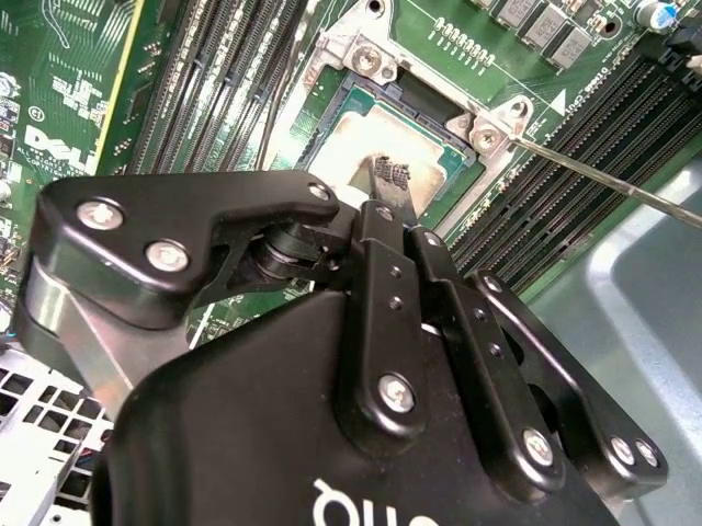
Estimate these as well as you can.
the surface at column 665, row 156 camera distance = 148 millimetres
the surface at column 312, row 37 camera distance = 132 millimetres
the surface at column 135, row 285 camera distance = 66 millimetres
the surface at column 135, row 331 camera distance = 70 millimetres
the surface at column 137, row 321 camera distance = 70 millimetres
the surface at column 357, row 164 camera distance = 150 millimetres
spatial distance the surface at column 113, row 472 to the surface at column 665, row 156 = 179 millimetres
